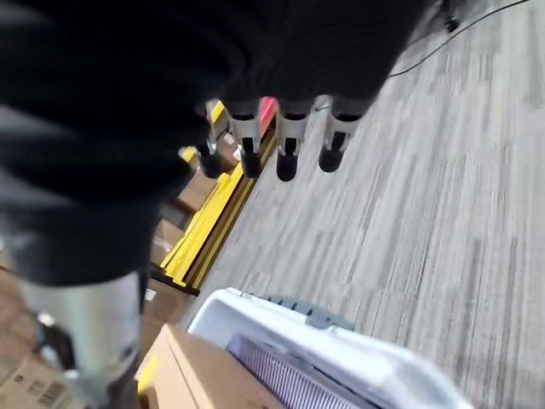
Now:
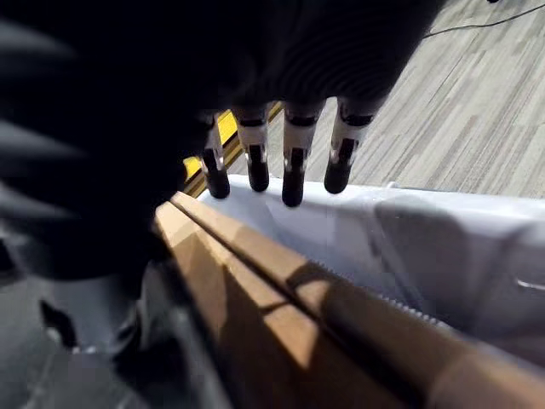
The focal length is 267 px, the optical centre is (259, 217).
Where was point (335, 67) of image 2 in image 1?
on the gripper
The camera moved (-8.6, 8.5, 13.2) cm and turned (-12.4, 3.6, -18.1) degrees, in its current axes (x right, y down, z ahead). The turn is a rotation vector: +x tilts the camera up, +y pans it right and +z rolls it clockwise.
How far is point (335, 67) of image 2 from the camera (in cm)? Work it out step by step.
Match in image 1: it moves with the camera, so can't triangulate
Depth: about 6.7 cm
